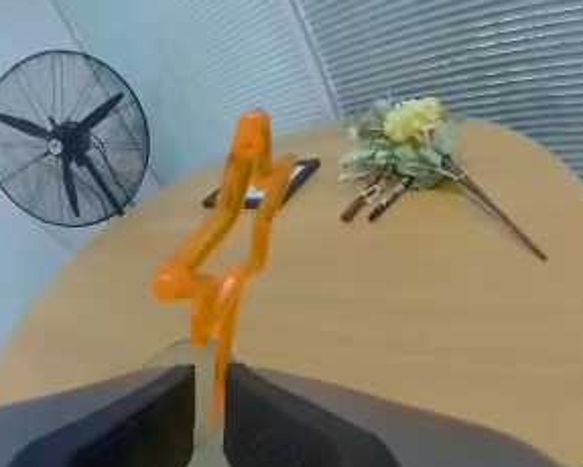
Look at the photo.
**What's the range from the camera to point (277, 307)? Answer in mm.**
approximately 328 mm

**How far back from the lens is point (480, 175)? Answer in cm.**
approximately 38.4 cm

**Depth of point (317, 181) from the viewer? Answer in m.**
approximately 0.539 m

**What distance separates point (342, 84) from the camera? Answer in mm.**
approximately 837 mm

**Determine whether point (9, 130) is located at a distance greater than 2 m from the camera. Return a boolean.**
false

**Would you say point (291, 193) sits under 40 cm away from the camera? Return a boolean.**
false

